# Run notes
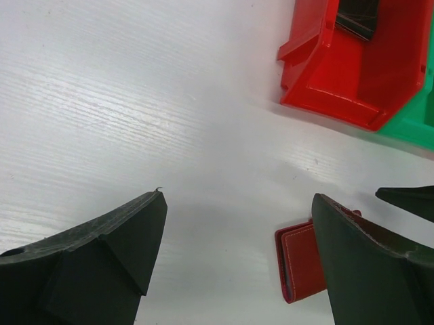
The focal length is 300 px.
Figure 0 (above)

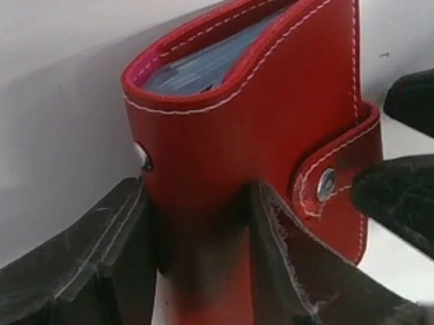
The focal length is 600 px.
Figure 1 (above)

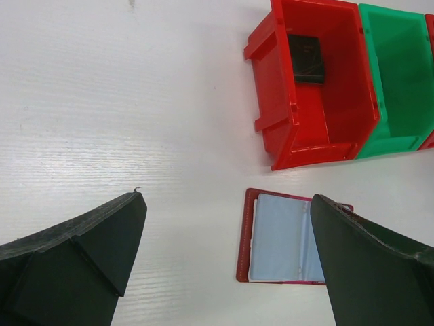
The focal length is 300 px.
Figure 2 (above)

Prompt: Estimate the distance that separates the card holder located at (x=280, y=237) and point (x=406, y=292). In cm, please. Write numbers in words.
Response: twenty-nine centimetres

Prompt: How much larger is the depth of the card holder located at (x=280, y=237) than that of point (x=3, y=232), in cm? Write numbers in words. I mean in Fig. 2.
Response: eight centimetres

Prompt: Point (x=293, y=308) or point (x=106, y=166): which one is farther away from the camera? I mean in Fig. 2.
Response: point (x=293, y=308)

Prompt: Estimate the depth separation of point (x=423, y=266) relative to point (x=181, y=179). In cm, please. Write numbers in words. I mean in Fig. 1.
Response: fourteen centimetres

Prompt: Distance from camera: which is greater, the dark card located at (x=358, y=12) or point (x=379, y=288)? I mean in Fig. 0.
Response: the dark card located at (x=358, y=12)

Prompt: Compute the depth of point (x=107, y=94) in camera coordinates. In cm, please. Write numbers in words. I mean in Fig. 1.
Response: fourteen centimetres

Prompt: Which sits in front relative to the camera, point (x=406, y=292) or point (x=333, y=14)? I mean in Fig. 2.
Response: point (x=406, y=292)

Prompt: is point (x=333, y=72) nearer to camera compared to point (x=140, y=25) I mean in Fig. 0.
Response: no

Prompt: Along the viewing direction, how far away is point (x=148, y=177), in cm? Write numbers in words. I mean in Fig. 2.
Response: thirty centimetres

